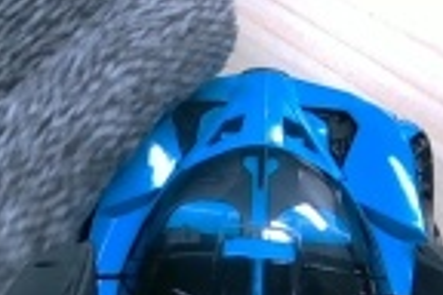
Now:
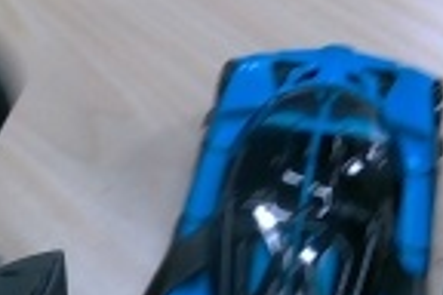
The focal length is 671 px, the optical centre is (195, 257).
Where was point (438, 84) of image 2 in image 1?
[422, 137]
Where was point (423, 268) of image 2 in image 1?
out of view
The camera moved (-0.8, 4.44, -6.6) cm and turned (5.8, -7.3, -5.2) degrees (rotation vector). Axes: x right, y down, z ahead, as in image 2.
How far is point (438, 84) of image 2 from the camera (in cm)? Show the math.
In image 1: (422, 137)
Lens distortion: small
Corrected for the turn = (422, 137) rotated by (-5.8, 7.3, 5.2) degrees = (526, 227)
Parallax in y = 227 - 84 = 143 px
Pixels from centre = 227 - 257 = -30 px
Depth = (focal length * move down - pixels from centre * move ahead) / parallax = (671 * 4.44 - (-30) * (-6.6)) / 143 = (2979.24 - 198) / 143 = 2781.24 / 143 = 19.4 cm
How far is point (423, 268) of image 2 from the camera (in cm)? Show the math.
In image 1: out of view, so can't triangulate
Estimated depth: about 15.4 cm
